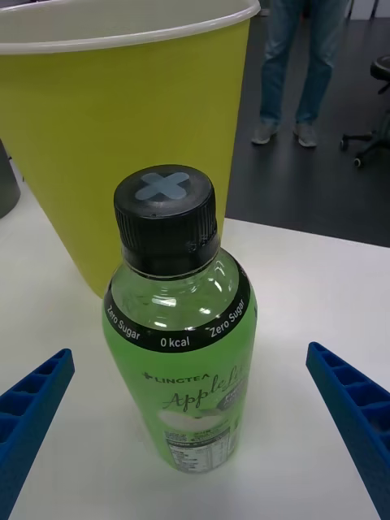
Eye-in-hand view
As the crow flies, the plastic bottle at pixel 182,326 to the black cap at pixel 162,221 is 37mm.
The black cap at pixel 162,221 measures 28mm across.
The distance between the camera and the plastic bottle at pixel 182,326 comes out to 102mm.
